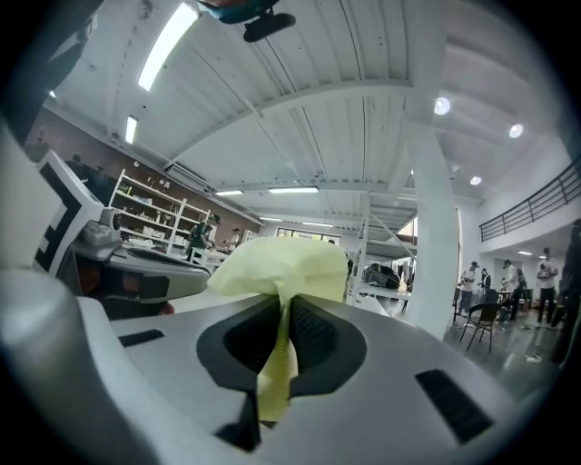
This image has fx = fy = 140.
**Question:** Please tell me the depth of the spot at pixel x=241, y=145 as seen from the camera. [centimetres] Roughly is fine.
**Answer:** 231cm.

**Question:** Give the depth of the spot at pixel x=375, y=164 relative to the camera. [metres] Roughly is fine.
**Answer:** 2.03m.

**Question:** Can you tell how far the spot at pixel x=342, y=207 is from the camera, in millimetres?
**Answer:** 4068mm.

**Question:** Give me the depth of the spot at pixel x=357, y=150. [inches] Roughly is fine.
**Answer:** 73in.

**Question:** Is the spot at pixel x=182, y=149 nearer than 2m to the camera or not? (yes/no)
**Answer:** No.

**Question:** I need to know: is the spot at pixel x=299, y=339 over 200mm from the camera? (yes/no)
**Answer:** No.

